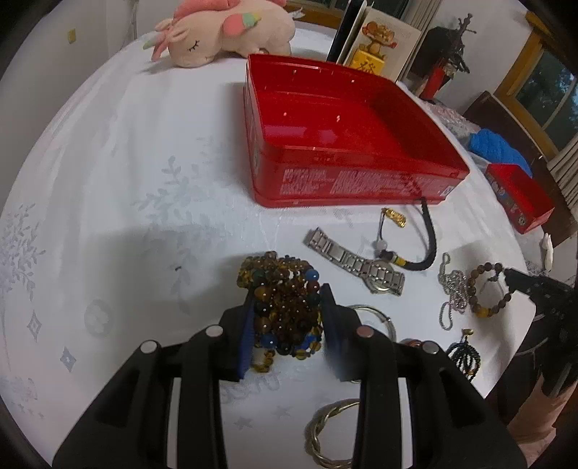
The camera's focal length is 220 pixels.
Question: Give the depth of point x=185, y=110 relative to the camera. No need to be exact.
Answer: roughly 9 inches

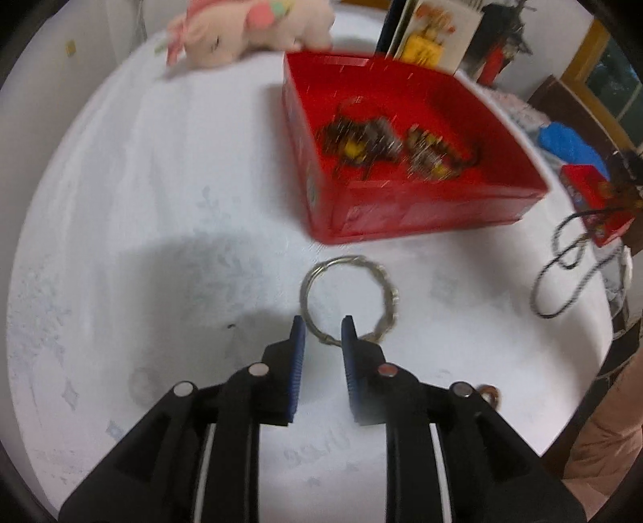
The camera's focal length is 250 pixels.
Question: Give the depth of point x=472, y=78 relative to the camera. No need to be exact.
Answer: roughly 57 inches

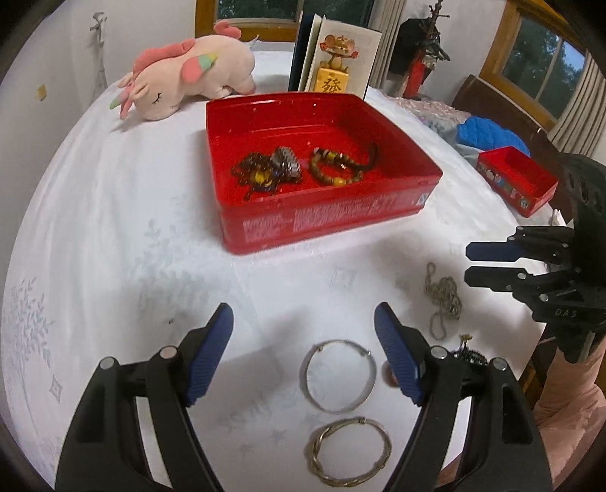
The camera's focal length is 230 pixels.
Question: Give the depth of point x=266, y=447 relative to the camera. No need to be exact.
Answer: roughly 5 inches

